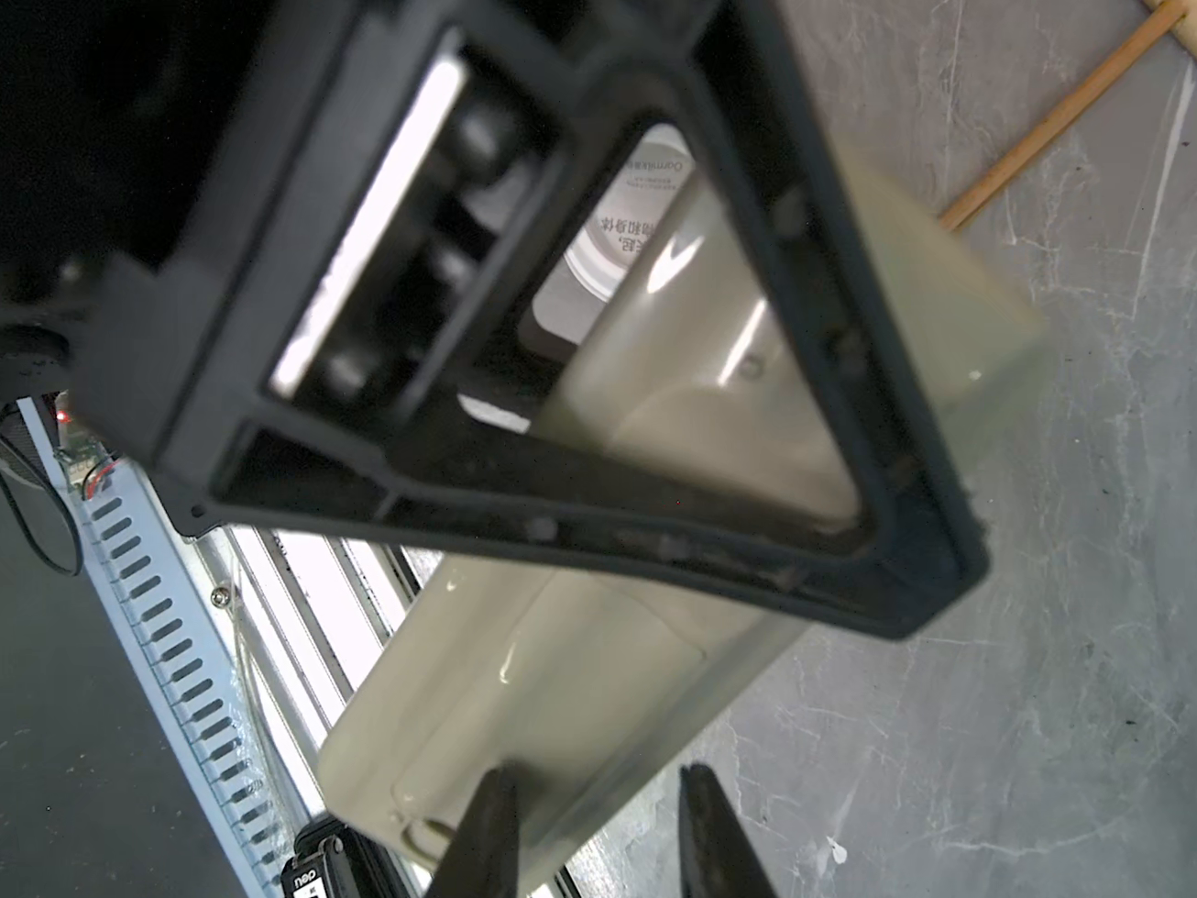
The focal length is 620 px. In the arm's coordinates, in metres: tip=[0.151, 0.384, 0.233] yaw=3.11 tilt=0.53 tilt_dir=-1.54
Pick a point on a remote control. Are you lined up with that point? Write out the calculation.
Remote control: pixel (543, 703)
Spot straight below the gripper: (604, 797)
Gap right in the picture: about -0.008 m
Gap up in the picture: about 0.015 m
Picture right, in the arm's axes = (cos(yaw), sin(yaw)) = (cos(3.11), sin(3.11)) = (-1.000, 0.032)
Picture up, in the arm's axes = (-sin(yaw), cos(yaw)) = (-0.032, -1.000)
Move = gap right * picture right + gap up * picture up = -0.008 * (-1.000, 0.032) + 0.015 * (-0.032, -1.000) = (0.008, -0.015) m
Goal = tip + move = (0.151, 0.384) + (0.008, -0.015) = (0.159, 0.369) m
Length of the move = sqrt(0.008^2 + (-0.015)^2) = 0.017 m
Lined up (within 0.02 m)? 0.017 < 0.02, so yes
